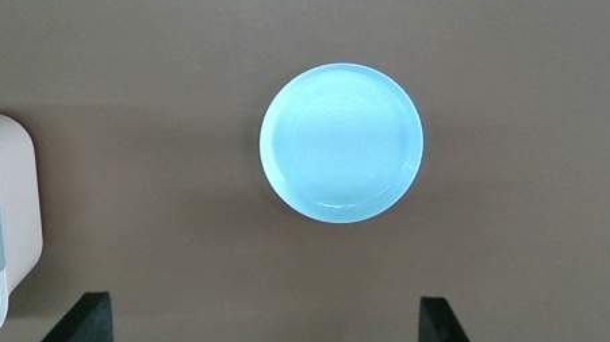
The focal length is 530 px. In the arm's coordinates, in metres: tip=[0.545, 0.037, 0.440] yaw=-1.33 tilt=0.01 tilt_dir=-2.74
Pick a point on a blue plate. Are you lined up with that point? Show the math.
Blue plate: at (342, 129)
Going straight down, the gripper lands at: (290, 121)
Gap right in the image ≈ 0.059 m
Gap up in the image ≈ -0.010 m
Image right, in the arm's axes = (cos(yaw), sin(yaw)) = (cos(-1.33), sin(-1.33)) = (0.238, -0.971)
Image up, in the arm's axes = (-sin(yaw), cos(yaw)) = (0.971, 0.238)
Move = gap right × image right + gap up × image up = 0.059 × (0.238, -0.971) + (-0.010) × (0.971, 0.238) = (0.004, -0.060) m
Goal = tip + move = (0.545, 0.037) + (0.004, -0.060) = (0.549, -0.023) m
Length of the move = √(0.004² + (-0.060)²) = 0.060 m
Lined up (within 0.02 m)? 0.060 ≥ 0.02, so no
